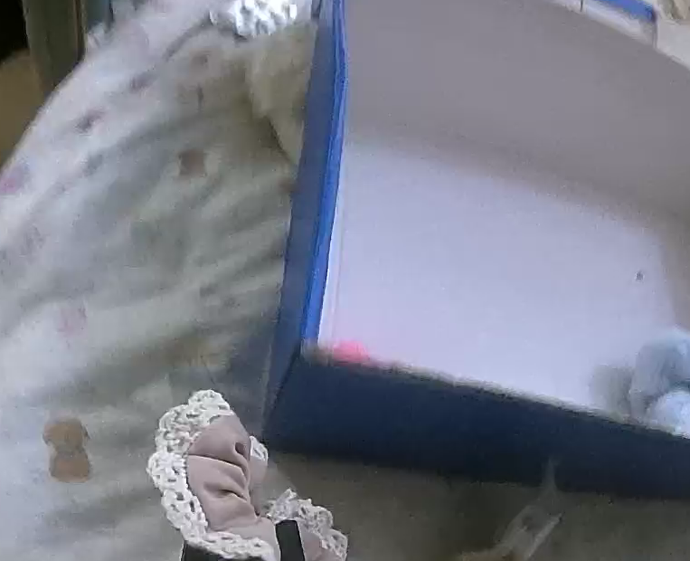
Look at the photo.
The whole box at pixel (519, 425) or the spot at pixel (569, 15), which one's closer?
The whole box at pixel (519, 425)
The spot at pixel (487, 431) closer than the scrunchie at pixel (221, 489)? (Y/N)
N
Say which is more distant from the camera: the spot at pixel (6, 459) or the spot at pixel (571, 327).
The spot at pixel (571, 327)
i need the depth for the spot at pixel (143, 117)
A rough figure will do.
14 inches
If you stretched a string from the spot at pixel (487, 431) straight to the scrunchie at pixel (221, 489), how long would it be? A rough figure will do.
4 inches
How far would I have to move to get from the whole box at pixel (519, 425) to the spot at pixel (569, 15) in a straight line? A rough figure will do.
9 inches
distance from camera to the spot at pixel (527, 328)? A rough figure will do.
12 inches
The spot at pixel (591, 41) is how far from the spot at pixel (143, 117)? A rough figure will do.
11 inches
